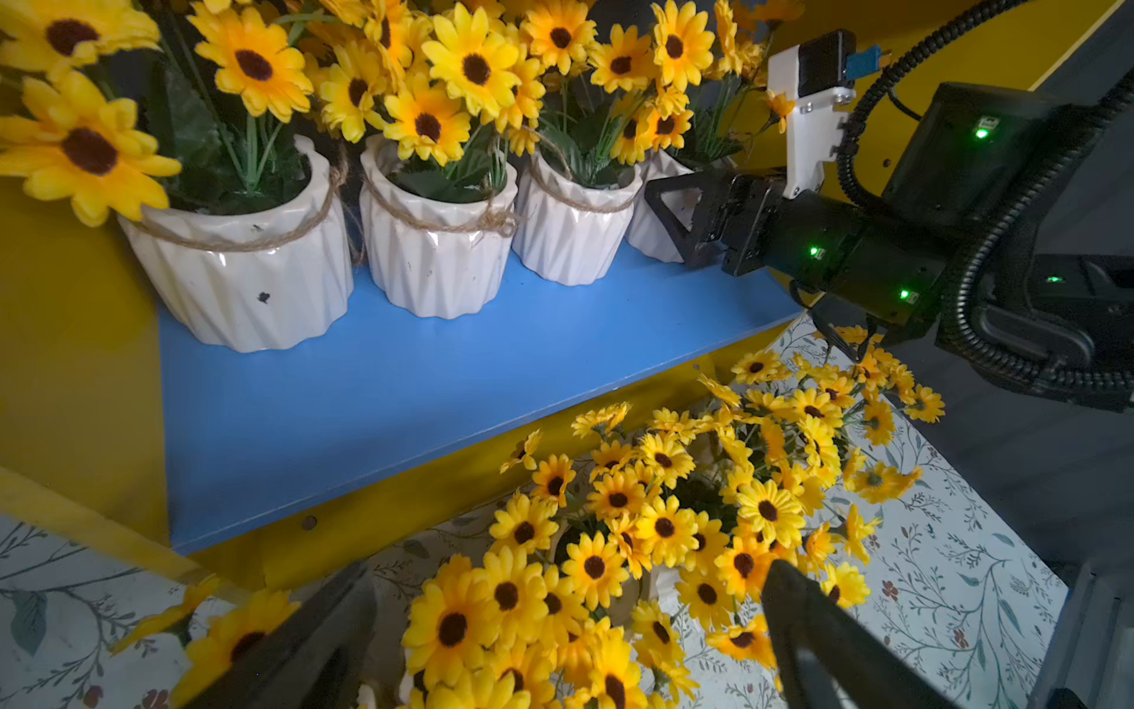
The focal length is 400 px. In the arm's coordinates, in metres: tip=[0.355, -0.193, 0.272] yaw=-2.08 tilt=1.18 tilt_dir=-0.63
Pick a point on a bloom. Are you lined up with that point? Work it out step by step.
Bloom: at (245, 48)
Spot straight below the gripper: (503, 635)
Gap right in the image ≈ -0.130 m
Gap up in the image ≈ 0.152 m
Image right, in the arm's axes = (cos(yaw), sin(yaw)) = (cos(-2.08), sin(-2.08)) = (-0.487, -0.873)
Image up, in the arm's axes = (-sin(yaw), cos(yaw)) = (0.873, -0.487)
Move = gap right · image right + gap up · image up = -0.130 · (-0.487, -0.873) + 0.152 · (0.873, -0.487) = (0.196, 0.039) m
Target = tip + move = (0.355, -0.193) + (0.196, 0.039) = (0.551, -0.154) m
Distance to move = √(0.196² + 0.039²) = 0.200 m
Lined up (within 0.02 m)? 0.200 ≥ 0.02, so no
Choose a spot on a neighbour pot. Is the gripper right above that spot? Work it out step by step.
Neighbour pot: at (647, 234)
Spot straight below the gripper: (503, 635)
Gap right in the image ≈ 0.100 m
Gap up in the image ≈ 0.285 m
Image right, in the arm's axes = (cos(yaw), sin(yaw)) = (cos(-2.08), sin(-2.08)) = (-0.487, -0.873)
Image up, in the arm's axes = (-sin(yaw), cos(yaw)) = (0.873, -0.487)
Move = gap right · image right + gap up · image up = 0.100 · (-0.487, -0.873) + 0.285 · (0.873, -0.487) = (0.200, -0.226) m
Target = tip + move = (0.355, -0.193) + (0.200, -0.226) = (0.555, -0.419) m
Distance to move = √(0.200² + (-0.226)²) = 0.302 m
Lined up (within 0.02 m)? 0.302 ≥ 0.02, so no
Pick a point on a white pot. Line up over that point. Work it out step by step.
White pot: at (250, 301)
Spot straight below the gripper: (503, 635)
Gap right in the image ≈ -0.138 m
Gap up in the image ≈ 0.119 m
Image right, in the arm's axes = (cos(yaw), sin(yaw)) = (cos(-2.08), sin(-2.08)) = (-0.487, -0.873)
Image up, in the arm's axes = (-sin(yaw), cos(yaw)) = (0.873, -0.487)
Move = gap right · image right + gap up · image up = -0.138 · (-0.487, -0.873) + 0.119 · (0.873, -0.487) = (0.171, 0.063) m
Target = tip + move = (0.355, -0.193) + (0.171, 0.063) = (0.526, -0.130) m
Distance to move = √(0.171² + 0.063²) = 0.182 m
Lined up before the move (within 0.02 m)? 0.182 ≥ 0.02, so no
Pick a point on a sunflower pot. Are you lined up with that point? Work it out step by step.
Sunflower pot: at (573, 227)
Spot straight below the gripper: (503, 635)
Gap right in the image ≈ 0.020 m
Gap up in the image ≈ 0.219 m
Image right, in the arm's axes = (cos(yaw), sin(yaw)) = (cos(-2.08), sin(-2.08)) = (-0.487, -0.873)
Image up, in the arm's axes = (-sin(yaw), cos(yaw)) = (0.873, -0.487)
Move = gap right · image right + gap up · image up = 0.020 · (-0.487, -0.873) + 0.219 · (0.873, -0.487) = (0.181, -0.124) m
Target = tip + move = (0.355, -0.193) + (0.181, -0.124) = (0.536, -0.317) m
Distance to move = √(0.181² + (-0.124)²) = 0.219 m
Lined up (within 0.02 m)? 0.219 ≥ 0.02, so no
